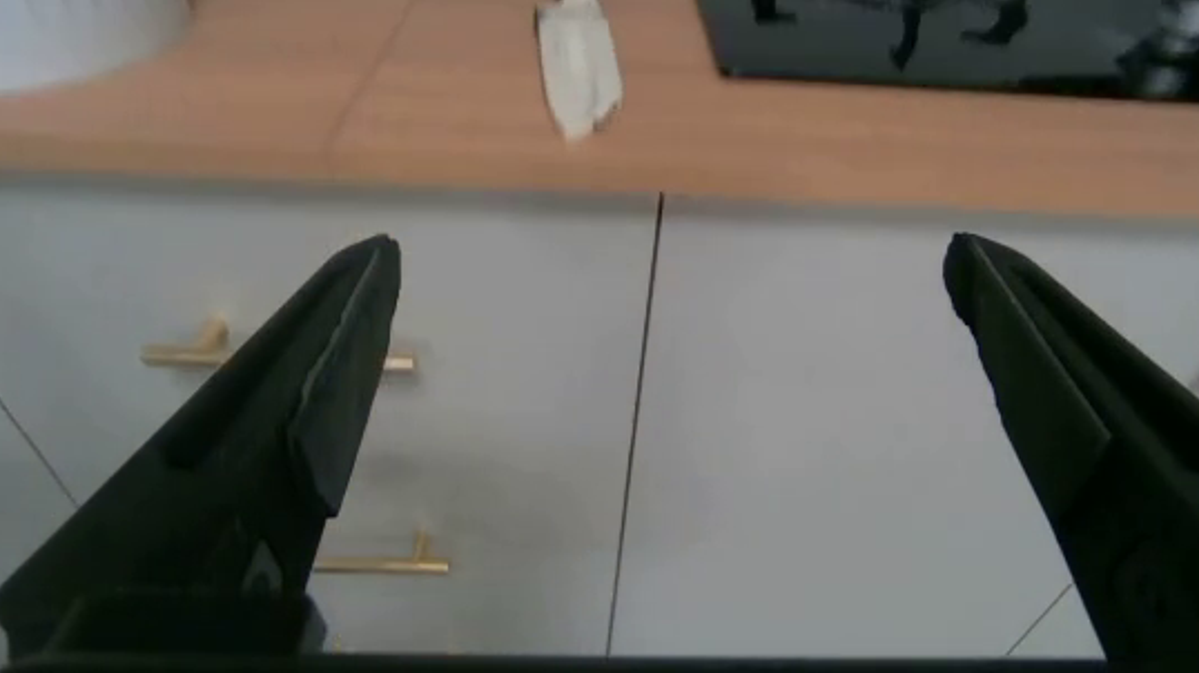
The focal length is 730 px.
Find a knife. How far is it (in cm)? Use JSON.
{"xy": [578, 54], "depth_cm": 38.0}
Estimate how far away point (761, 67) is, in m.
0.400
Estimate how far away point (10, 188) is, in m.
0.327
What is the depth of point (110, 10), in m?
0.357
